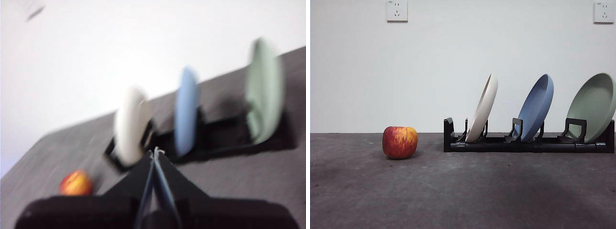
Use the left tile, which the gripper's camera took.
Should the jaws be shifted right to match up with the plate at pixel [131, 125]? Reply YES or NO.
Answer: NO
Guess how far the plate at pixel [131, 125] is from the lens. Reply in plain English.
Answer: Approximately 447 mm.
